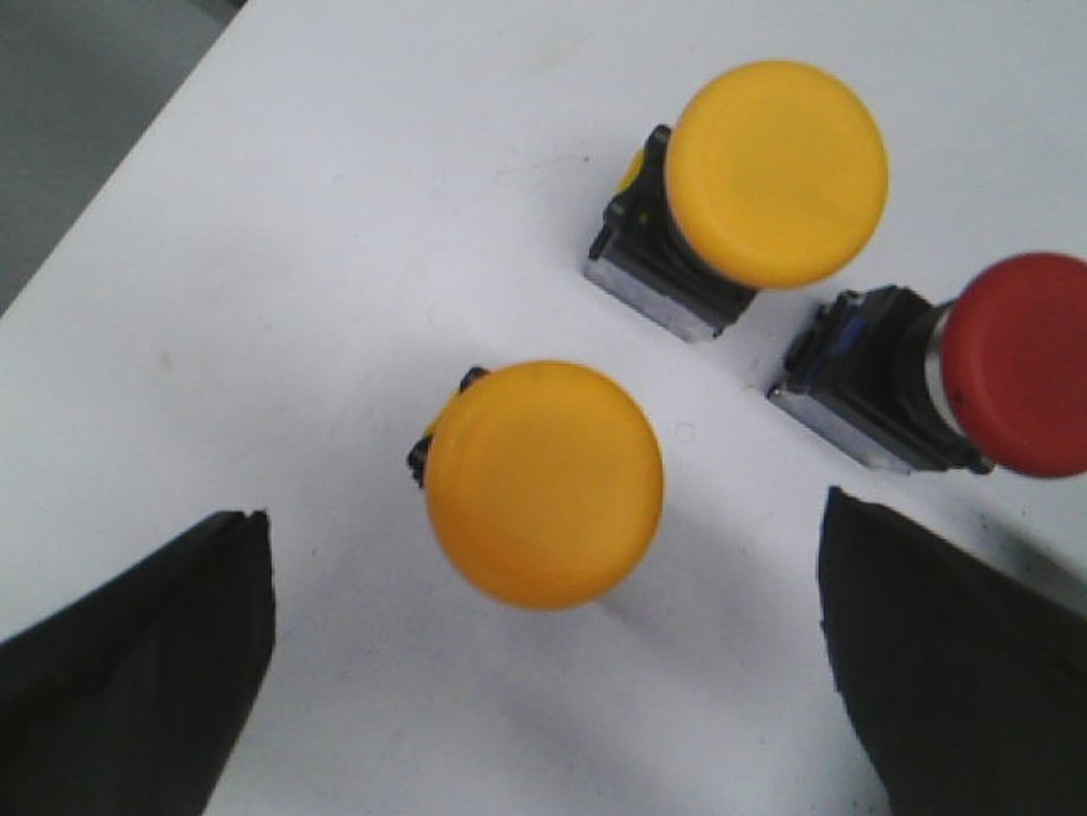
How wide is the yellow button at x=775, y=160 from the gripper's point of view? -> About 3.8 centimeters, judging by the image.
